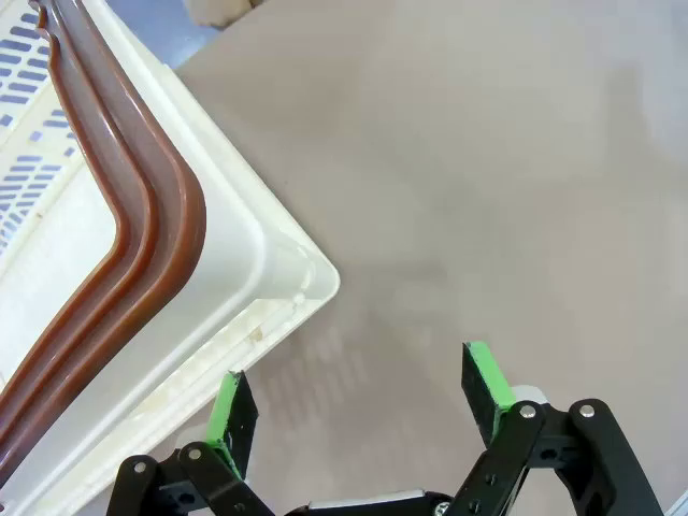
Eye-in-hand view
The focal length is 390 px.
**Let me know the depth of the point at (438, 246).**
roughly 10.3 inches

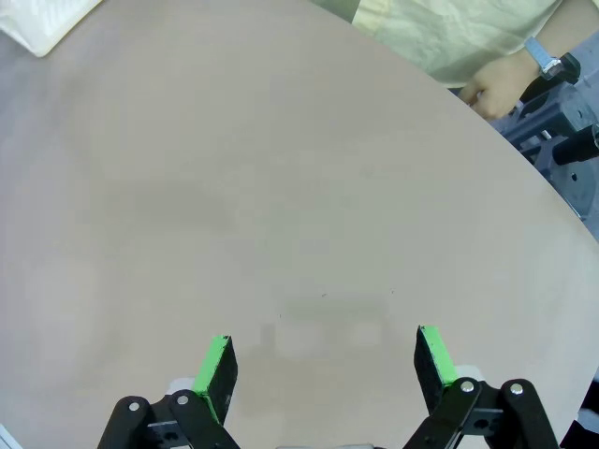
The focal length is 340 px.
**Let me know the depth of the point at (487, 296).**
roughly 11.6 inches

